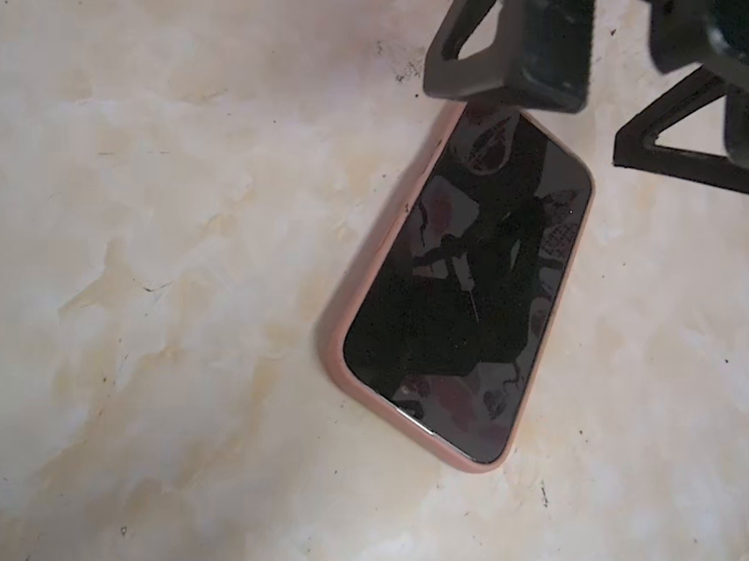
1. Is the pink-edged phone too wide for the fingers, given they open to 33 millimeters? (Y/N)
Y
2. Considering the location of the pink phone case at [352, 290], what displacement along the camera's left/right, up/down and forward/back would the pink-edged phone at [440, 319] need to reach it? [mm]
32 millimeters to the left, 10 millimeters up, 1 millimeter forward
